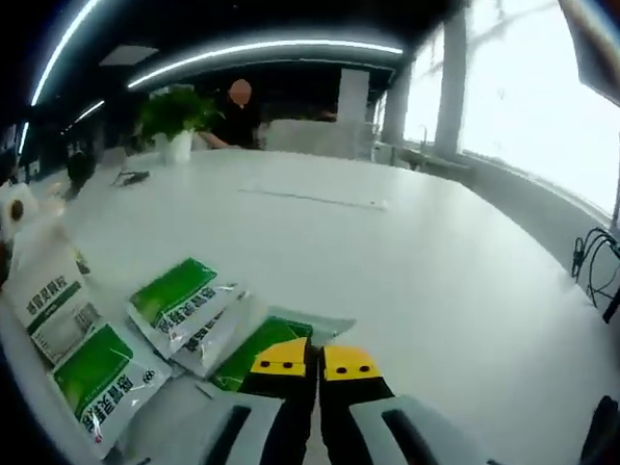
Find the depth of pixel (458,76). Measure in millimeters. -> 1450 millimeters from the camera.
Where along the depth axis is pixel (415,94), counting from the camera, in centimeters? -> About 282.0 centimeters.
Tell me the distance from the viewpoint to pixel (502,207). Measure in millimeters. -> The depth is 947 millimeters.
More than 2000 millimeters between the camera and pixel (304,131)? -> Nope.
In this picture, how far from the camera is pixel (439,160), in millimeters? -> Roughly 1317 millimeters from the viewpoint.
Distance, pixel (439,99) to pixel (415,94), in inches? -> They're about 44.3 inches apart.
